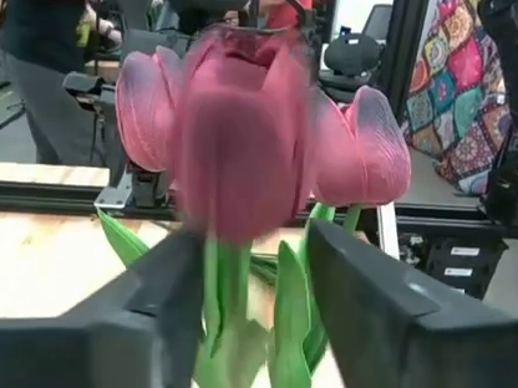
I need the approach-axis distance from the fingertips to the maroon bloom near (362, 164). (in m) Around 0.035 meters
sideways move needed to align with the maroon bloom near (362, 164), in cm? Right 3.9 centimeters
